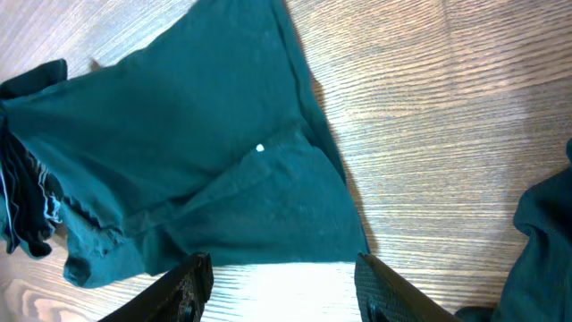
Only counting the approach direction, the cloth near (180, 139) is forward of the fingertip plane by 23.0cm.
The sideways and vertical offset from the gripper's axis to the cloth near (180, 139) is 11.6cm left and 4.1cm down.
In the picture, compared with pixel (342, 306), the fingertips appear higher.
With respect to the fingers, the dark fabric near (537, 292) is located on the right.
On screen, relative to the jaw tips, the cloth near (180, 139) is higher.
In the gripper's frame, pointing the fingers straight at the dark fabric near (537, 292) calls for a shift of 15.0cm right and 7.0cm down.
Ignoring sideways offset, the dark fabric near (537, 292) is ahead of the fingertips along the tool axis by 5.2cm.
